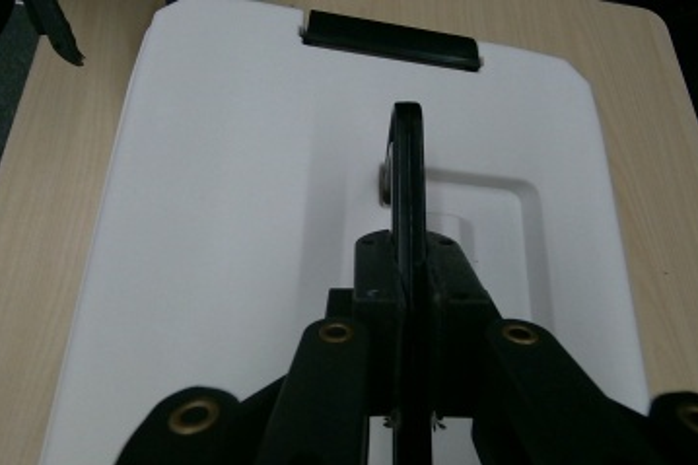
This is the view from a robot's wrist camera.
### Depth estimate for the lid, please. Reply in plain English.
Somewhere near 109 mm.

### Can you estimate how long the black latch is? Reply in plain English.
Around 65 mm long.

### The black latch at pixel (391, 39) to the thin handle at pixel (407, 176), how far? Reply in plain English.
Approximately 76 mm.

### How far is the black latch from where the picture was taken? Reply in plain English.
It's about 151 mm away.

